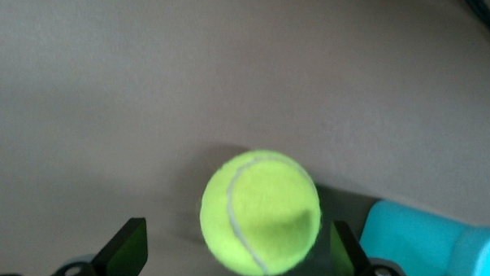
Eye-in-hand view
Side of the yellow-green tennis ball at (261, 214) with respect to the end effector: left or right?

Right

